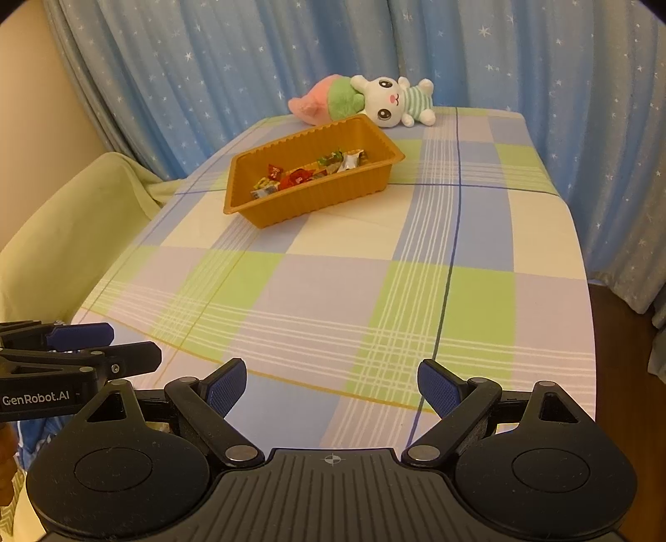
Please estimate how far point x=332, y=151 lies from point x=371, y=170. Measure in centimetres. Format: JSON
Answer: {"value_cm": 18.4}
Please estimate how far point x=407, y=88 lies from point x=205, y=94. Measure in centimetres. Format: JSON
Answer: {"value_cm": 78.1}
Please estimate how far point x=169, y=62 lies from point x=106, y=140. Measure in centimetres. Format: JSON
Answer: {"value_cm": 65.5}
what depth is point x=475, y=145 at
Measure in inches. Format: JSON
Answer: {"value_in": 20.2}
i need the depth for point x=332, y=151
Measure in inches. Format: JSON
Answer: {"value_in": 22.3}
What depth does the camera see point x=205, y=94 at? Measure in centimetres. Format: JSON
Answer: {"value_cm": 93.0}
